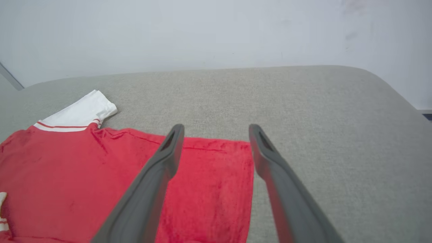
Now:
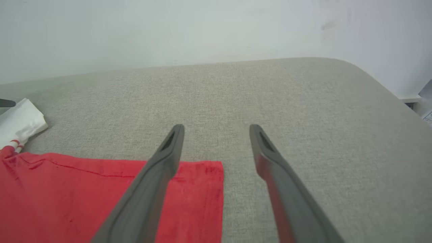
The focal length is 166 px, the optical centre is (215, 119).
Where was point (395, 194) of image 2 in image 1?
[391, 177]
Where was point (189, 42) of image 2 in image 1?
[221, 49]
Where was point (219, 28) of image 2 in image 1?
[249, 37]
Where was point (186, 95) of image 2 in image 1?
[222, 93]
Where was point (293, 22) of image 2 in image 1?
[317, 32]
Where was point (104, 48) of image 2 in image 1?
[149, 52]
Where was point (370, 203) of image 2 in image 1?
[369, 181]
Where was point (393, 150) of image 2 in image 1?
[396, 144]
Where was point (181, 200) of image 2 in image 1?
[223, 165]
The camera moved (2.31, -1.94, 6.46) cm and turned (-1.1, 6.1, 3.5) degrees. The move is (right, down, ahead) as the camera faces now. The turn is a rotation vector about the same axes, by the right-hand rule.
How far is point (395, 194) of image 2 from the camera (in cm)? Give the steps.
Match in image 1: (391, 177)
Lens distortion: too large to triangulate
Depth ≈ 15.3 cm
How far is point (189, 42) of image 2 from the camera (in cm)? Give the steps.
Match in image 1: (221, 49)
Lens distortion: small
With the camera's turn undone = (221, 49) rotated by (1.1, -6.1, -3.5) degrees = (199, 45)
Disparity in x = 199 − 189 = 10 px
Pixels from centre = 199 − 215 = -16 px
Depth = (focal length × move right − pixels from centre × move ahead) / disparity = (166 × 2.31 − (-16) × 6.46) / 10 = (383.46 − (-103.36)) / 10 = 486.82 / 10 = 48.7 cm
